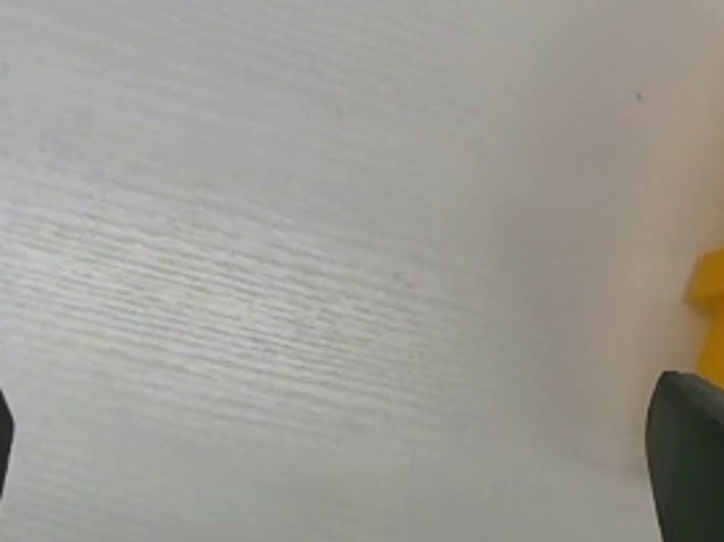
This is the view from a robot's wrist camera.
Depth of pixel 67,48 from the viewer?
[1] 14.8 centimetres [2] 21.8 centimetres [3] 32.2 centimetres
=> [3] 32.2 centimetres
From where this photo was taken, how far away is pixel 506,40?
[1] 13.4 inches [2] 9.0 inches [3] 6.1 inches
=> [1] 13.4 inches
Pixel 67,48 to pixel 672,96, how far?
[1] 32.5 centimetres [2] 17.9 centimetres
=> [2] 17.9 centimetres
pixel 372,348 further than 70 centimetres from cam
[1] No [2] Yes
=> [1] No
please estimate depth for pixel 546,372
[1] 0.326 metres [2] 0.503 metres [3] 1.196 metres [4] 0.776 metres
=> [1] 0.326 metres
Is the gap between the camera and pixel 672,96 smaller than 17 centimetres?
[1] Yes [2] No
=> [2] No
